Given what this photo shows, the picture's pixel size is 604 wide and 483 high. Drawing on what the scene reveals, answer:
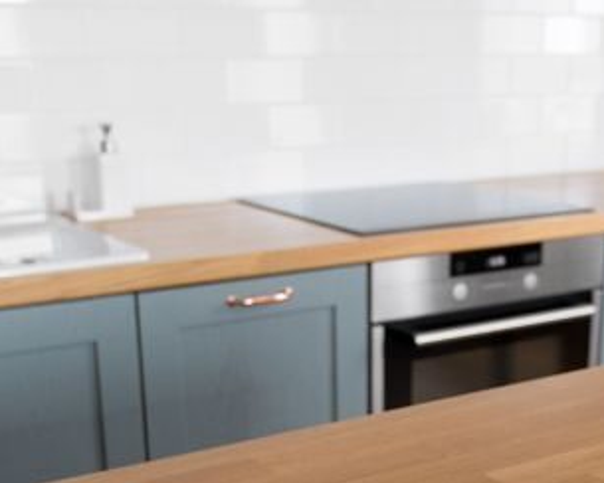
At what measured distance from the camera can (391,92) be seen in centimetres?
278

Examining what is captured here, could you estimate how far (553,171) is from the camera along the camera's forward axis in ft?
10.3

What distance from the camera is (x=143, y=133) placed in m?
2.43

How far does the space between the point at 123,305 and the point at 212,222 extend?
0.49 meters

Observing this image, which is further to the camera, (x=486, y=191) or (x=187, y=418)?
(x=486, y=191)

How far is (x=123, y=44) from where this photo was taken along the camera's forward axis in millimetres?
2377

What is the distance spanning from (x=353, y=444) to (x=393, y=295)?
44.2 inches

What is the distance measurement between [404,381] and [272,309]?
13.6 inches

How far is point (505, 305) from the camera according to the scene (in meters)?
2.29

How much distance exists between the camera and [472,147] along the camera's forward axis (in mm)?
2949

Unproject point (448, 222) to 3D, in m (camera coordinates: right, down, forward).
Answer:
(0.30, -0.03, 2.20)

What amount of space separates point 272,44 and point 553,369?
101cm

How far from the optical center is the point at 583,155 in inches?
125

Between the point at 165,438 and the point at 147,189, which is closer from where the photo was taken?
the point at 165,438

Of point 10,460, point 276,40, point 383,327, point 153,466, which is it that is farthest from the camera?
point 276,40

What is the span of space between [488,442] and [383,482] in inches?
5.8

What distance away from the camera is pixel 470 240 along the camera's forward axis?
2182 mm

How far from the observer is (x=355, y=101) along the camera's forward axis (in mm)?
2727

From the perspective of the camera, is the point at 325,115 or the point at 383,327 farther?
the point at 325,115

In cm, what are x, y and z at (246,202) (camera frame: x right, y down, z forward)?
(-14, -9, 252)

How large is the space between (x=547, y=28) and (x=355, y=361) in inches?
54.0

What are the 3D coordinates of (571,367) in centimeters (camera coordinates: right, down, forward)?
(61, 29, 243)

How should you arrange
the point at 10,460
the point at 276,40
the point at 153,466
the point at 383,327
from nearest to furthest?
the point at 153,466 < the point at 10,460 < the point at 383,327 < the point at 276,40
